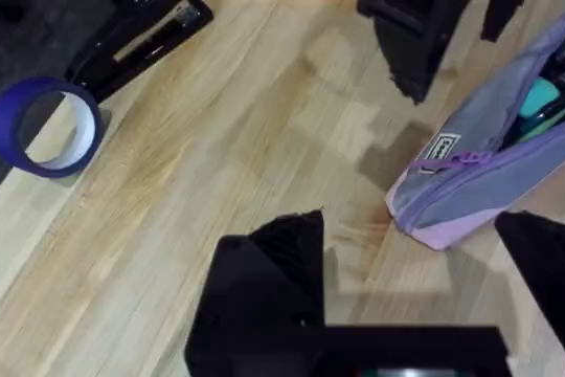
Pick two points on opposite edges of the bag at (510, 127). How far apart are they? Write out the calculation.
Real size ≈ 8.2 cm
Edges: (478, 90), (550, 172)
Size in the image = sqrt((550 - 478)^2 + (172 - 90)^2) = 109 px
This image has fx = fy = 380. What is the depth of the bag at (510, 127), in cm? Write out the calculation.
Distance = focal length * real size / size in the image = 380 * 8.2 / 109 = 28.6 cm
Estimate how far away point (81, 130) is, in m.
0.417
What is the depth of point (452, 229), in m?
0.312
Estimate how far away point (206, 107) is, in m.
0.421
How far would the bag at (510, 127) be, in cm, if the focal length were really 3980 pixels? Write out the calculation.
Distance = focal length * real size / size in the image = 3980 * 8.2 / 109 = 299.4 cm
